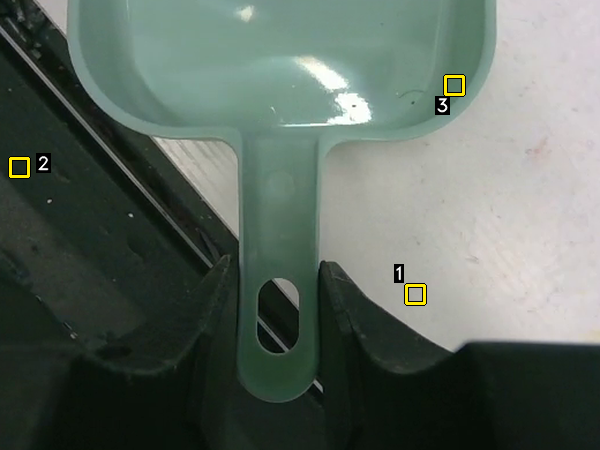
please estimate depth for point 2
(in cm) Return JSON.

{"estimate_cm": 18}

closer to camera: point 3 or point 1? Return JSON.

{"estimate": "point 3"}

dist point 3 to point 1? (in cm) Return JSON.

{"estimate_cm": 10}

